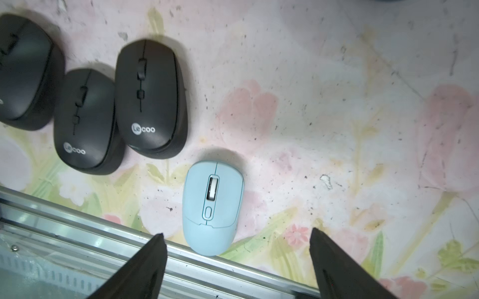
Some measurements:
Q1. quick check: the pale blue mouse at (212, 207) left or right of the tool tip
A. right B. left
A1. B

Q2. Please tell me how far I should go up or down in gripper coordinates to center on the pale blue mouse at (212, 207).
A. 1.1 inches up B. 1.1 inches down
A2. B

